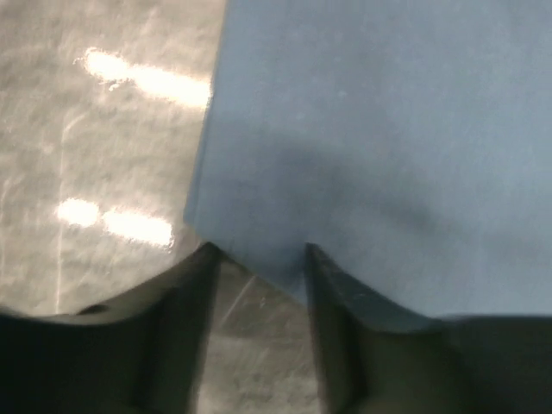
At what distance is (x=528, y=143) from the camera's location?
0.163 meters

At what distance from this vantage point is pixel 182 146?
0.467 ft

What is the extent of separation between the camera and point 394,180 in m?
0.157

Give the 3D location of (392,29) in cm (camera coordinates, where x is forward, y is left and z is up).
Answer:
(14.5, -5.1, 7.8)

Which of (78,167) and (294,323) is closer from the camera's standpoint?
(78,167)

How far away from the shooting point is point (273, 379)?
0.169 m

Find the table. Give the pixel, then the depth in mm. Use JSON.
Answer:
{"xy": [95, 147], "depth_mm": 138}

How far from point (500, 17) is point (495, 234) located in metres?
0.101

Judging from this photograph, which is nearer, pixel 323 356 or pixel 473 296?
pixel 323 356

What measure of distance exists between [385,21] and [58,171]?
0.499 ft

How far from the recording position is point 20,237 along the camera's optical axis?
142 millimetres

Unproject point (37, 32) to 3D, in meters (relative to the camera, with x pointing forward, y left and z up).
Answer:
(0.128, 0.091, 0.068)

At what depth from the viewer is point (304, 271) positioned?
0.517ft

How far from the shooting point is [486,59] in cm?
15.3

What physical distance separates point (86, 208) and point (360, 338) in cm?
13.0

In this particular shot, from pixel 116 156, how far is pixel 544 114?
199 millimetres

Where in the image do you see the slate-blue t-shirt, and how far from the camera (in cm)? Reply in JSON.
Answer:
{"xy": [388, 138], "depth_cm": 15.3}

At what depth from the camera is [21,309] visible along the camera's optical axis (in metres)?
0.147

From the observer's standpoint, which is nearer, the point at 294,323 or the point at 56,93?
the point at 56,93
